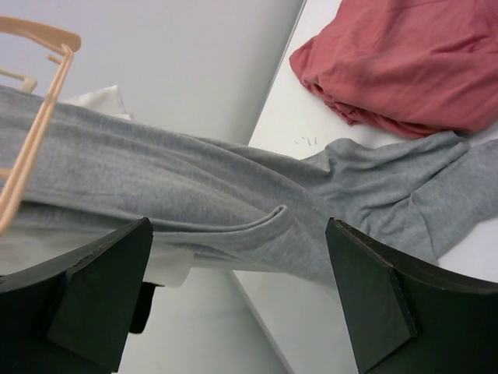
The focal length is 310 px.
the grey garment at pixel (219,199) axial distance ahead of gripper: 10 cm
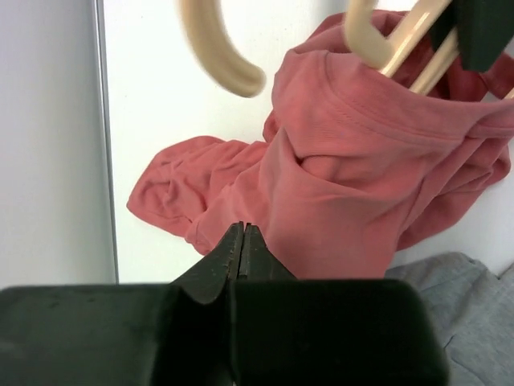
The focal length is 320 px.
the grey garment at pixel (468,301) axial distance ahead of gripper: 2 cm
